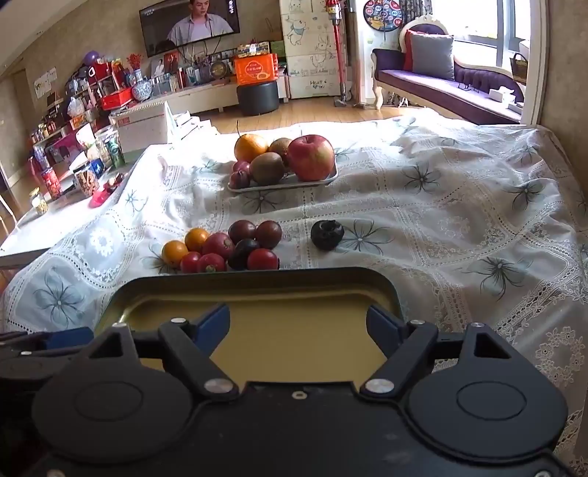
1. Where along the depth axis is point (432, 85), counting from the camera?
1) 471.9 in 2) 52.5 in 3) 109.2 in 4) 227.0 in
2
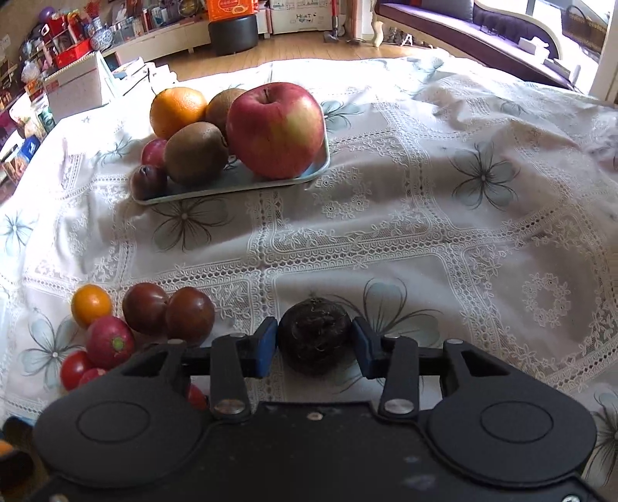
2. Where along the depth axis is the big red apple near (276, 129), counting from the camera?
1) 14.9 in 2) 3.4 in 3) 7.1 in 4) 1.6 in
3
